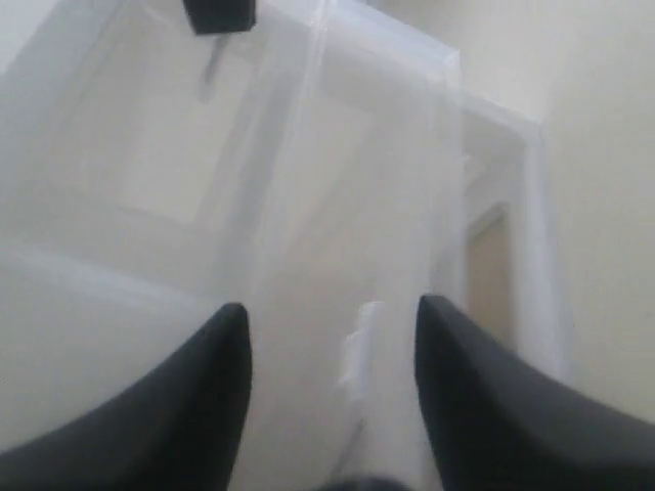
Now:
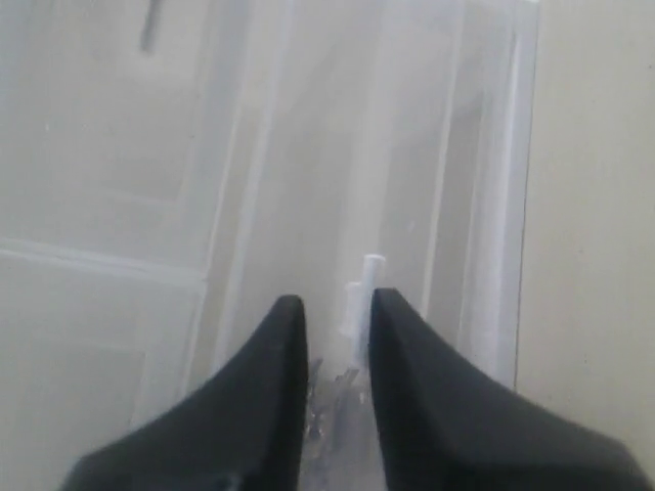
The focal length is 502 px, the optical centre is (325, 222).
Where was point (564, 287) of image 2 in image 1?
[646, 352]
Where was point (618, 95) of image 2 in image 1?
[648, 158]
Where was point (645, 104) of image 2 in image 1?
out of view
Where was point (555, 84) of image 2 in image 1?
[572, 171]
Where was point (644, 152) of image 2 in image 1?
out of view
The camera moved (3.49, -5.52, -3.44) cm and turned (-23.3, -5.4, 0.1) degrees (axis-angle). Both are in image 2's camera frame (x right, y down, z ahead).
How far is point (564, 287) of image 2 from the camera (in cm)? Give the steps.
Match in image 1: (646, 352)
Lens distortion: small
Corrected for the turn = (646, 352) rotated by (23.3, 5.4, -0.1) degrees = (709, 145)
Disparity in x = 709 - 564 = 145 px
Pixels from centre = 709 - 325 = 384 px
Depth = (focal length * move right - pixels from centre * move ahead) / disparity = (502 * 3.49 - 384 * (-3.44)) / 145 = (1751.98 - (-1320.96)) / 145 = 3072.94 / 145 = 21.2 cm
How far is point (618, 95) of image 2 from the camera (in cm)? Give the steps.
Match in image 1: (648, 158)
Lens distortion: small
Corrected for the turn = (648, 158) rotated by (23.3, 5.4, -0.1) degrees = (780, -91)
Disparity in y = -91 - 95 = -186 px
Pixels from centre = -91 - 222 = -313 px
Depth = (focal length * move down - pixels from centre * move ahead) / disparity = (502 * (-5.52) - (-313) * (-3.44)) / (-186) = (-2771.04 - 1076.72) / (-186) = -3847.76 / (-186) = 20.7 cm
